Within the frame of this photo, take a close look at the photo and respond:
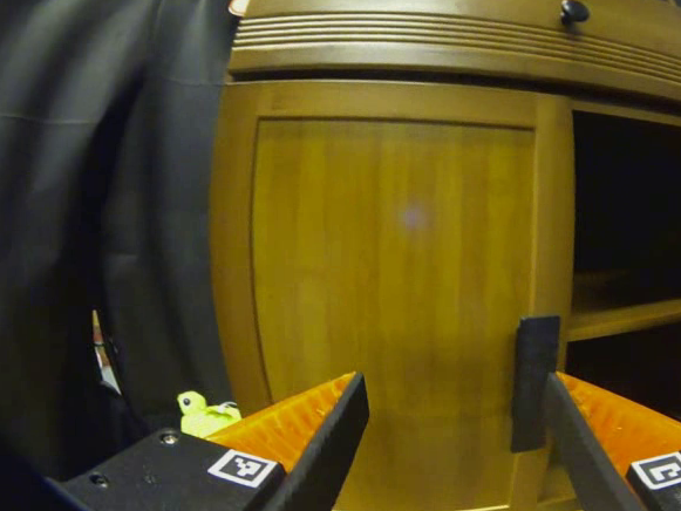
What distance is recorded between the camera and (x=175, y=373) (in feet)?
2.317

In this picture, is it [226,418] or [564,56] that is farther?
[226,418]

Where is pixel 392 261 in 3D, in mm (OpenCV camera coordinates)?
(34, 5, 251)

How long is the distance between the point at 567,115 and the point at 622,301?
0.237 meters

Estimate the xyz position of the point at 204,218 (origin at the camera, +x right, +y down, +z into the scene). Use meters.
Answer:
(-0.268, -0.071, 0.695)

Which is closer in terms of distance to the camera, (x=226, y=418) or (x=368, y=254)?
(x=368, y=254)

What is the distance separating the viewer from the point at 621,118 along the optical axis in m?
0.226

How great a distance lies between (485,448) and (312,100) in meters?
0.344

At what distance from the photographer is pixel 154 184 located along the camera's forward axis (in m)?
0.665

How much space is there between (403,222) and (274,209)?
88 millimetres

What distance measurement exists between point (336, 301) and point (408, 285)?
0.167 feet

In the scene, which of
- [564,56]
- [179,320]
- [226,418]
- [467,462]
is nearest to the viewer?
[564,56]

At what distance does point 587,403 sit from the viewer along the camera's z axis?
0.107 m

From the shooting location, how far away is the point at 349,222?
24.9 cm

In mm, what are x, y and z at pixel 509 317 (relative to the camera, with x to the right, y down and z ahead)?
(118, 54, 248)

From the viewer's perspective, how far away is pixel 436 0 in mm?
222

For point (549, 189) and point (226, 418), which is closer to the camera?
point (549, 189)

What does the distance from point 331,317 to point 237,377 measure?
9.9cm

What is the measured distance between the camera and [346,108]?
0.779ft

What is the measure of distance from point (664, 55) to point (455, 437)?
0.434 metres

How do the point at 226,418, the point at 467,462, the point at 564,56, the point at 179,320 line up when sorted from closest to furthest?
the point at 564,56 → the point at 467,462 → the point at 226,418 → the point at 179,320

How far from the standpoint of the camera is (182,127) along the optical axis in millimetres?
661

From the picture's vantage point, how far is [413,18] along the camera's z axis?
0.227 meters
